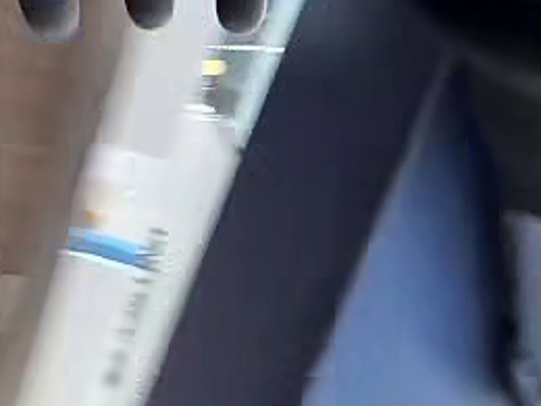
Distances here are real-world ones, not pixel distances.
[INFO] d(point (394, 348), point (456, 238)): 1.7 cm
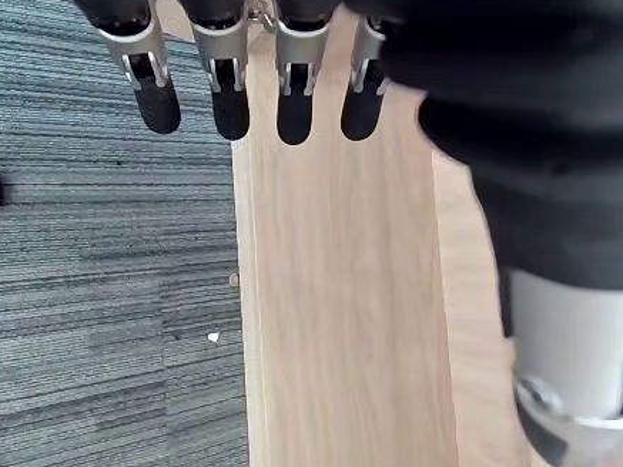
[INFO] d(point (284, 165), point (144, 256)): 23.8 cm
